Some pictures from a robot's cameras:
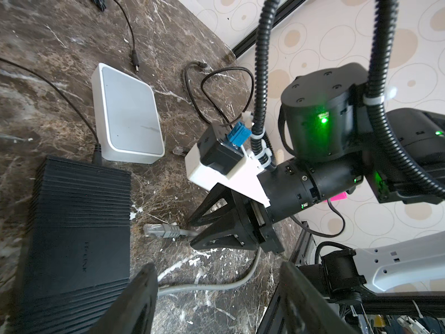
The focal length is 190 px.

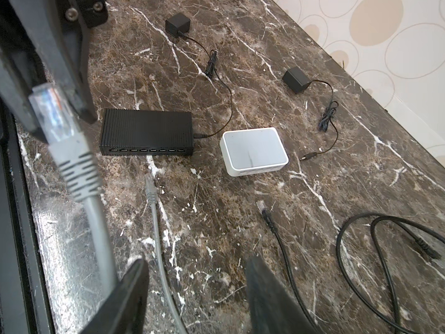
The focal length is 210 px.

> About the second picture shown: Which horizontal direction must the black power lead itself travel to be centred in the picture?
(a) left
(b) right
(a)
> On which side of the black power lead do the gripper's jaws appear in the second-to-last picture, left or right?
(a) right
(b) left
(a)
